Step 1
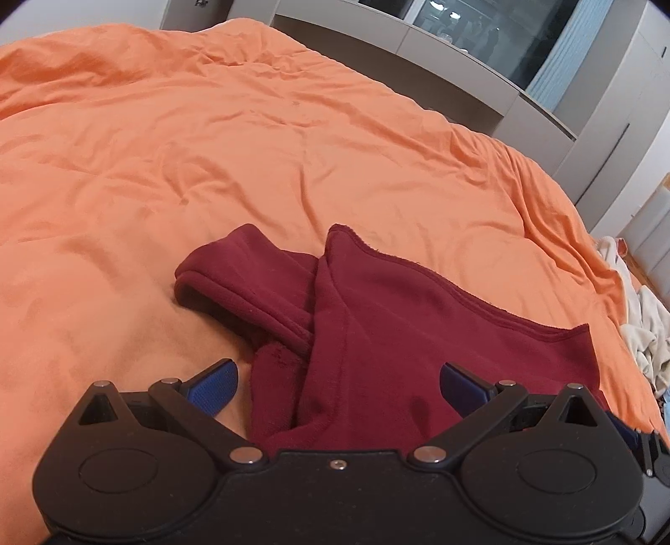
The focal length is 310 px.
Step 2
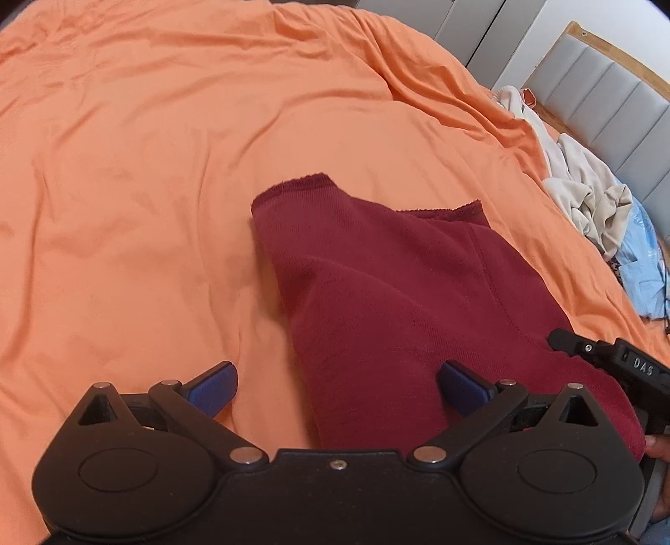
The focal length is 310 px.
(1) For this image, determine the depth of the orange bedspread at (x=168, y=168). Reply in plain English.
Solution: From the viewpoint of this photo, the orange bedspread at (x=168, y=168) is 23.8 cm away.
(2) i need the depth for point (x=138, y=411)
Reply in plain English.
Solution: From the lens, point (x=138, y=411) is about 8.2 cm away.
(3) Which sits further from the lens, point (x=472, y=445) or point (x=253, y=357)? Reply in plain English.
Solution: For point (x=253, y=357) versus point (x=472, y=445), the deeper object is point (x=253, y=357).
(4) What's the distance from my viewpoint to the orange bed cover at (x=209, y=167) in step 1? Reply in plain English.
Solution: The distance from the camera to the orange bed cover at (x=209, y=167) in step 1 is 32.4 cm.
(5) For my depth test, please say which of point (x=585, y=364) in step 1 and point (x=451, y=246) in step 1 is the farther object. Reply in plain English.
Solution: Out of point (x=585, y=364) in step 1 and point (x=451, y=246) in step 1, the one further from the camera is point (x=451, y=246) in step 1.
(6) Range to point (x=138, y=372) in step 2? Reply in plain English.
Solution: The camera sees point (x=138, y=372) in step 2 at a depth of 14.4 cm.
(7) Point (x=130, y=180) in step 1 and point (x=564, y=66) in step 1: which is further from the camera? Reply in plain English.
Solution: Checking point (x=130, y=180) in step 1 against point (x=564, y=66) in step 1, the farther from the camera turns out to be point (x=564, y=66) in step 1.
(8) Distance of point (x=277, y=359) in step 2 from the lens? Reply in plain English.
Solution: Point (x=277, y=359) in step 2 has a depth from the camera of 17.9 cm.
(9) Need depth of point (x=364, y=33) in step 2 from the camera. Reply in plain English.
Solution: Point (x=364, y=33) in step 2 has a depth from the camera of 54.0 cm.
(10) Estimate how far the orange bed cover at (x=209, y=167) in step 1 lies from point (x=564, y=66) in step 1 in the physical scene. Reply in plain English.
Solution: Measured in 3D, the distance from point (x=564, y=66) in step 1 to the orange bed cover at (x=209, y=167) in step 1 is 244.6 cm.
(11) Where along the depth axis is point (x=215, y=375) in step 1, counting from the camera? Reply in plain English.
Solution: Judging by eye, point (x=215, y=375) in step 1 is 12.0 cm from the camera.
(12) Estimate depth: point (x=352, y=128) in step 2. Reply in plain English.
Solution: The distance between the lens and point (x=352, y=128) in step 2 is 39.4 cm.
